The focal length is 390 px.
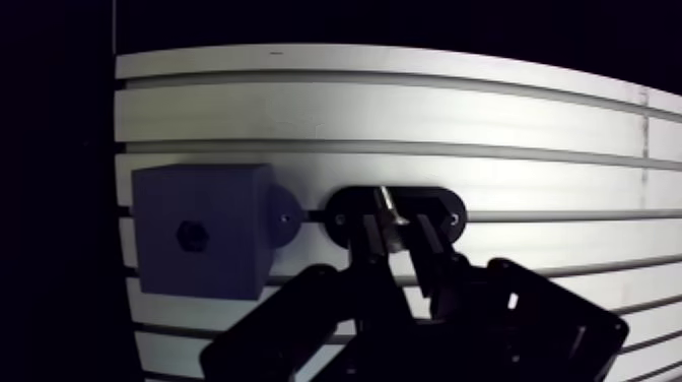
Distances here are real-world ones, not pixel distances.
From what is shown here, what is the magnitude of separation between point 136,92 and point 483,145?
0.882 ft

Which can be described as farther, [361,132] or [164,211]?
[361,132]

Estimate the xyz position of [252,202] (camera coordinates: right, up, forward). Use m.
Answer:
(-0.040, -0.004, 0.208)

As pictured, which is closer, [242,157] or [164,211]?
[164,211]

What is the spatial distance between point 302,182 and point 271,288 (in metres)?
0.083

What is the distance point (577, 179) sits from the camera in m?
0.280

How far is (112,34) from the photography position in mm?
260

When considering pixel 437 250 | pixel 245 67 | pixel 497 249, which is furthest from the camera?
pixel 497 249

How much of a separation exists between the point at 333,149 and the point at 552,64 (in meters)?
0.196

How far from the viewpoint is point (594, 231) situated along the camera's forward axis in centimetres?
28.6

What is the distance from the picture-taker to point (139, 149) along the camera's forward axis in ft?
0.915

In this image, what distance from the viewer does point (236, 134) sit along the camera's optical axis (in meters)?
0.272

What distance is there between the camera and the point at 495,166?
10.92 inches

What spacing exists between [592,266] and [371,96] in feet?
0.845

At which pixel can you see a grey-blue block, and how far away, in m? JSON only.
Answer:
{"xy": [203, 244], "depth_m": 0.211}

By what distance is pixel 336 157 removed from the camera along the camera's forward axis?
27.6 centimetres

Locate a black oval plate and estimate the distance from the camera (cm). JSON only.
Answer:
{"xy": [447, 215], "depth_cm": 26.8}

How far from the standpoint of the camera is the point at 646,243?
0.950 ft

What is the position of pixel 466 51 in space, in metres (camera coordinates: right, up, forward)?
(0.106, 0.108, 0.267)
